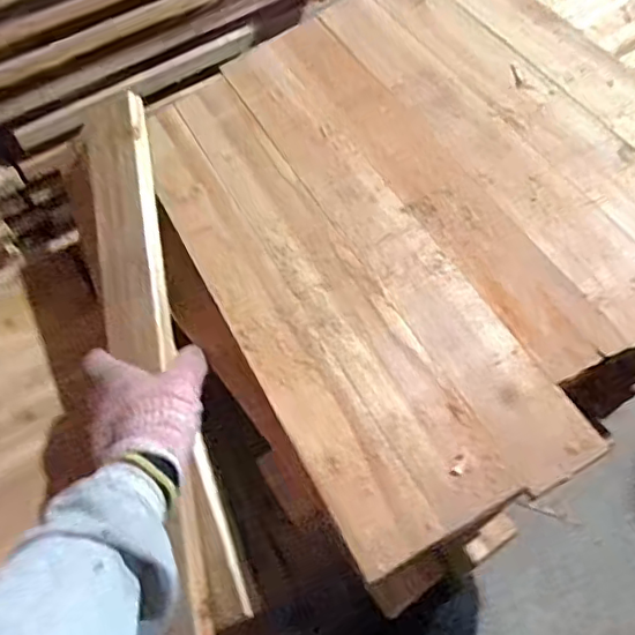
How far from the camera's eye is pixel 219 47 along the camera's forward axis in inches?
29.64

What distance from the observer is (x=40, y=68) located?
636mm

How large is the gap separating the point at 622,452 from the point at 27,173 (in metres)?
1.123

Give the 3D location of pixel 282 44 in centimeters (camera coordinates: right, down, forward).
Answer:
(-3.8, -29.2, 69.8)

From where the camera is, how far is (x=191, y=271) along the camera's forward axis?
57.3 centimetres

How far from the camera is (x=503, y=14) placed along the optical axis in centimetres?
65.7

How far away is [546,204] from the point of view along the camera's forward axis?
0.534 meters

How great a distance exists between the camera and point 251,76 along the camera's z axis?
680 millimetres

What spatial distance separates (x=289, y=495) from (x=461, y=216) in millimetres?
271

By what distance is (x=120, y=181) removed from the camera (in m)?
0.593

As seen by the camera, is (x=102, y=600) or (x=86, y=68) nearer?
(x=102, y=600)

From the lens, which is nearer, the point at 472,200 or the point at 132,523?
the point at 132,523

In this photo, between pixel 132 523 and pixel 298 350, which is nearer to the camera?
pixel 132 523

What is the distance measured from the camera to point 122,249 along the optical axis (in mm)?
580

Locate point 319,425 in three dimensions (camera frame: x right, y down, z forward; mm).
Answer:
(1, 79, 480)

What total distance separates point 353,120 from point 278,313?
217 mm

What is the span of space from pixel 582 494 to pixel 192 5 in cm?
104.1

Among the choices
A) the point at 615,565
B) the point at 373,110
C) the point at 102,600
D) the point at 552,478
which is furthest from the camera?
the point at 615,565

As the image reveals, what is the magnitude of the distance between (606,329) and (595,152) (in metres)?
0.170

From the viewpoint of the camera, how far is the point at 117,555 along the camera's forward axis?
1.292ft

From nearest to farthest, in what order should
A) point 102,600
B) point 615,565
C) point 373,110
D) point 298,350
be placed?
point 102,600 < point 298,350 < point 373,110 < point 615,565

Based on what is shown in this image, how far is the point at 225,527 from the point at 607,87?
508 mm

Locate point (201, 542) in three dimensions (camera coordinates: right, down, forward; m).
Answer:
(-0.096, 0.185, 0.538)
